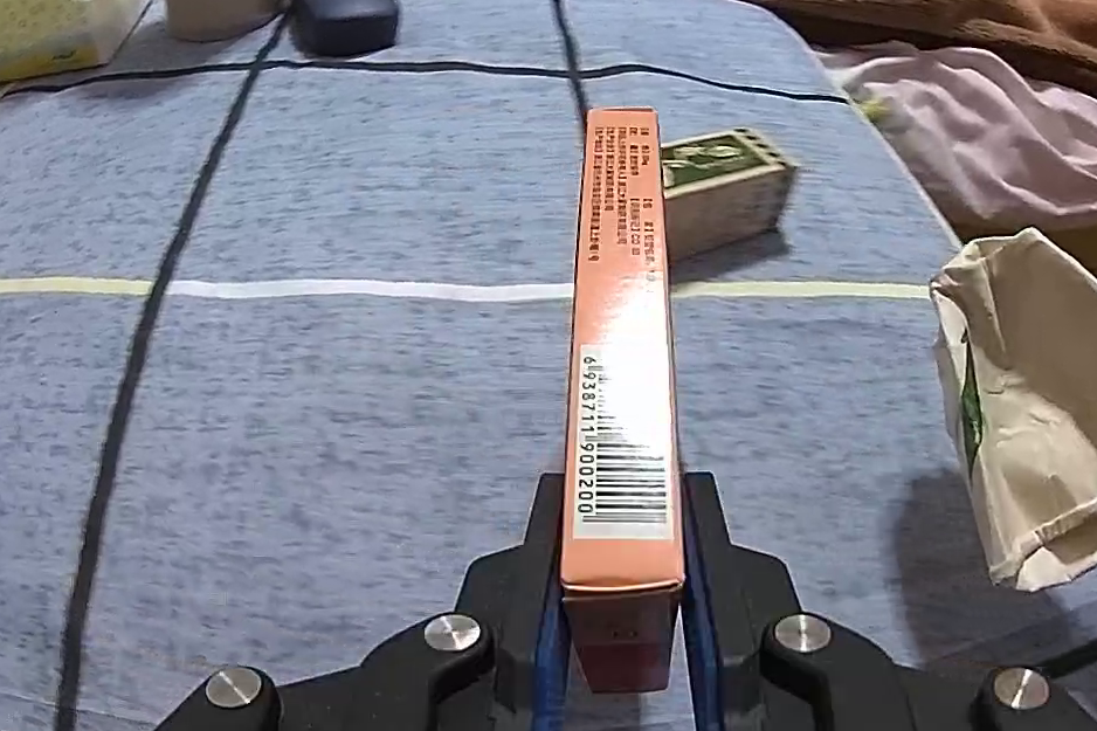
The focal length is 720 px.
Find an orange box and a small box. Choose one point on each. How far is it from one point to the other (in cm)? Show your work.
Orange box: at (623, 551), depth ≈ 8.9 cm
Small box: at (728, 181), depth ≈ 25.1 cm
Difference across the image ≈ 8.4 cm
Depth difference = 25.1 − 8.9 = 16.2 cm
Distance = √(difference across the image² + depth difference²) = √(8.4² + 16.2²) = 18.2 cm
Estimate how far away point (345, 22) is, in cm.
32.6
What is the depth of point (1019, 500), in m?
0.153
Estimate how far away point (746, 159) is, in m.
0.263
